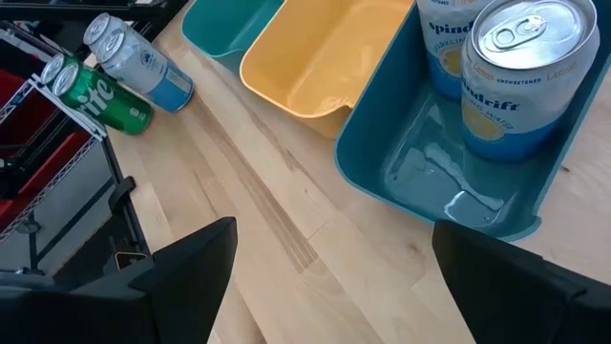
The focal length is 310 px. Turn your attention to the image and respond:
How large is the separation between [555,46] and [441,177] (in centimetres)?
13.6

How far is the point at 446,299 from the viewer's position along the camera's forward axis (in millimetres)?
245

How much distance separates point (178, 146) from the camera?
460 millimetres

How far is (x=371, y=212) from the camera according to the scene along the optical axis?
0.972 ft

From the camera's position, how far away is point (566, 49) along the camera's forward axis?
156mm

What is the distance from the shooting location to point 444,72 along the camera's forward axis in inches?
10.31

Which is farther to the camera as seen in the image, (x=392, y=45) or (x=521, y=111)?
(x=392, y=45)

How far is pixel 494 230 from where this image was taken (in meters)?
0.240

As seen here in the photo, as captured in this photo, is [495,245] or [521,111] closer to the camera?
[495,245]

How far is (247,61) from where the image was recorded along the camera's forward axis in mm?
335

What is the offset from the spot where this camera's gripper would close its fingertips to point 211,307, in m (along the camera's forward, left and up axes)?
(-0.023, 0.037, -0.018)

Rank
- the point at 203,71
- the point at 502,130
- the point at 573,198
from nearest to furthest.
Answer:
the point at 502,130
the point at 573,198
the point at 203,71

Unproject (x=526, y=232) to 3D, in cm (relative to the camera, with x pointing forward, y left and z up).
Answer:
(17.4, -12.5, -3.3)

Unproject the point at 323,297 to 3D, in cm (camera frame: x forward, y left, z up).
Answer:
(29.0, -1.6, -11.5)

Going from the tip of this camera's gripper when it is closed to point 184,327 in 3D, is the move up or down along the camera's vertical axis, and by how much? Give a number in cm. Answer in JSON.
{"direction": "down", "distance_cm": 1.7}

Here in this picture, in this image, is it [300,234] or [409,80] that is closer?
[409,80]

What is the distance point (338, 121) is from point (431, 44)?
99 millimetres

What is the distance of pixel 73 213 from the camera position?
1.994 meters

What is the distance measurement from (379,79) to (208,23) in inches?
12.30

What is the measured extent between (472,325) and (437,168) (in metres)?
0.213

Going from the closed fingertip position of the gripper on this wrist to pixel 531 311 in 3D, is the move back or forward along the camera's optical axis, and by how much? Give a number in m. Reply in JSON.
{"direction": "back", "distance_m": 0.043}

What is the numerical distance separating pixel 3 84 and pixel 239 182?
1.485 m

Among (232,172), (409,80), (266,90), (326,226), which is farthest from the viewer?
(232,172)

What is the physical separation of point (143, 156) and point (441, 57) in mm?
446

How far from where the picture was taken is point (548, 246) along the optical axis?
0.747ft

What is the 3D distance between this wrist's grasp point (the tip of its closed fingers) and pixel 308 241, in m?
0.212

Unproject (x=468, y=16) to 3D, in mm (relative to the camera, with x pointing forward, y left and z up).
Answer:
(202, -107, 104)
